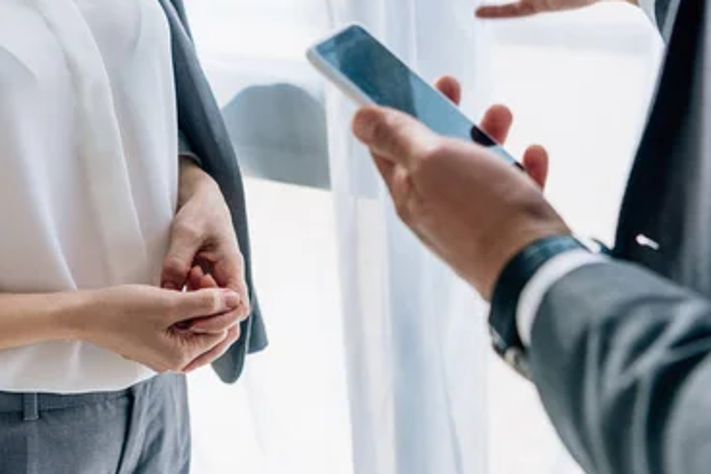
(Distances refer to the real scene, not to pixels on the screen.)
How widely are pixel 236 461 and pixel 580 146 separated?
0.79 m

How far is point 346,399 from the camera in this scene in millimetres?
1434

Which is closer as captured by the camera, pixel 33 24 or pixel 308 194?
pixel 33 24

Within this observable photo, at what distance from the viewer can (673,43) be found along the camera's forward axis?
556 mm

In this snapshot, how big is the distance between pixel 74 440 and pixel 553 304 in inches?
26.6

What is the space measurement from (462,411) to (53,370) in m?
0.54

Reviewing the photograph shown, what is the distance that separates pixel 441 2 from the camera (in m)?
1.17

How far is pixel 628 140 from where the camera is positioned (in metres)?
1.08

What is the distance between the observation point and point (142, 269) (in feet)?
3.53

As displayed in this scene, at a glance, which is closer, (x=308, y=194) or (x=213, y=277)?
(x=213, y=277)

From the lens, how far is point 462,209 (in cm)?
57

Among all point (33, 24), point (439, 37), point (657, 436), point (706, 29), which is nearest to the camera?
point (657, 436)

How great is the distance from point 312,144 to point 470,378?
1.25ft

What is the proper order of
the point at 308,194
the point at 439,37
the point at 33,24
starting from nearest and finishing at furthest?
the point at 33,24
the point at 439,37
the point at 308,194

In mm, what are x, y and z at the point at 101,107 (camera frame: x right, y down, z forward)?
(-256, -131, 1009)

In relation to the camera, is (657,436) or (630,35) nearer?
(657,436)

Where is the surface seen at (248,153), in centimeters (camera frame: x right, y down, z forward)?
(-15, -12, 143)

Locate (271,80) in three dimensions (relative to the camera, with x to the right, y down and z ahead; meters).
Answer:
(-0.12, -0.22, 1.38)

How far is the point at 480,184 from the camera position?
0.57 metres

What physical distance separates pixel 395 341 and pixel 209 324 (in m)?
0.36

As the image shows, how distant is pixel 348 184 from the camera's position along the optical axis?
1272 mm

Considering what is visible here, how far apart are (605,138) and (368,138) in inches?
20.8

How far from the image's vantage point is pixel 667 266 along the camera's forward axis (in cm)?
59
